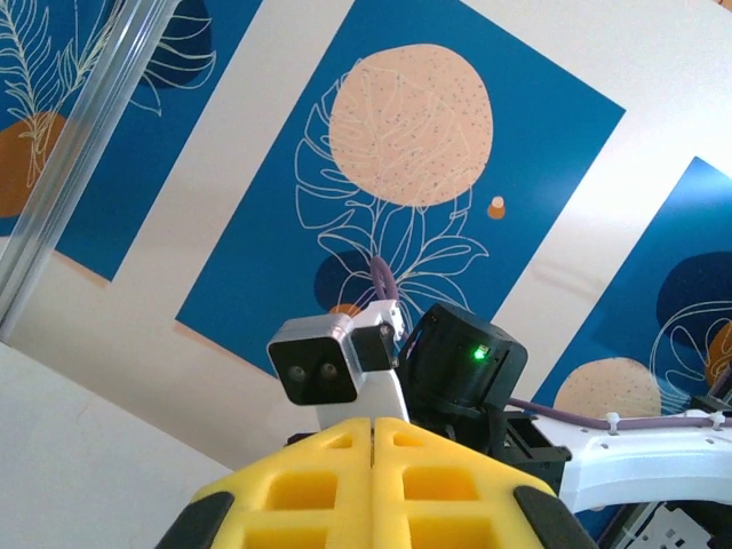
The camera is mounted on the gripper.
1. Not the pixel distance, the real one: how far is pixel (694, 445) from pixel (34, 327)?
It comes to 849 mm.
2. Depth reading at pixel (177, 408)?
Maybe 711 mm.
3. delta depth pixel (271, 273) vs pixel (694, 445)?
About 346 mm further away.
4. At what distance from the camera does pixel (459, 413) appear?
286 mm, roughly.
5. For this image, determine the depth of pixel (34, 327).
That's 696 mm.
